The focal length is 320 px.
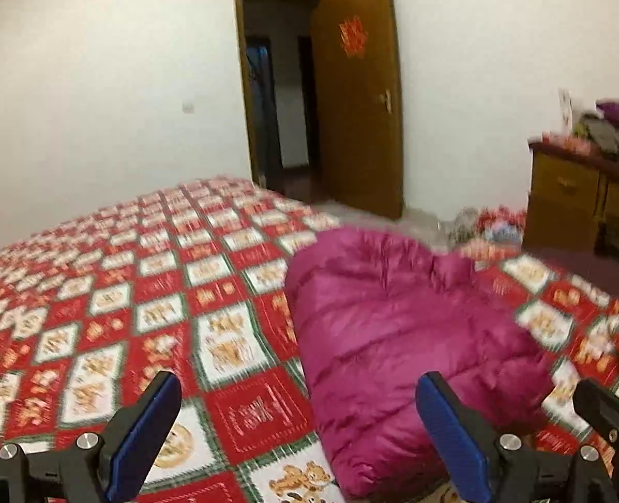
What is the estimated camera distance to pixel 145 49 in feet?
5.37

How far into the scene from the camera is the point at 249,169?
236.9cm

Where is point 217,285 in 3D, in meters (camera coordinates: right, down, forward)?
(-0.145, 0.053, 0.487)

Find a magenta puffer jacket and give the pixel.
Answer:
(397, 333)

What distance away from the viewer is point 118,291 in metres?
0.49

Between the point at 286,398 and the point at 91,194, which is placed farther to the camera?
the point at 91,194

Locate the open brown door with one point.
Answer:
[361, 95]

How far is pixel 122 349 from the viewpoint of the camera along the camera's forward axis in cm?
35.2

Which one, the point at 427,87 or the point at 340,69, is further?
the point at 340,69

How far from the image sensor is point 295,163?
4.15 m

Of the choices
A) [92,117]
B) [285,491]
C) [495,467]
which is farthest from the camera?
[92,117]

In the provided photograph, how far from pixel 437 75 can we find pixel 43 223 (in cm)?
282.6

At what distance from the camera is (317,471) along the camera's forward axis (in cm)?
20.2

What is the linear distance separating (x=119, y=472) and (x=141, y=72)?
2.34m

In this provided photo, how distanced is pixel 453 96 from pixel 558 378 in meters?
2.02

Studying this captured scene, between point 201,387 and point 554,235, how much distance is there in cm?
135.4

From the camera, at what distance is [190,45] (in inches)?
70.64

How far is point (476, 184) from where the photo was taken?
186.3cm

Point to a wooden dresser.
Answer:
(604, 209)

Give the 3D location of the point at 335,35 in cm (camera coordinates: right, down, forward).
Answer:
(24.6, -188.9, 230.7)
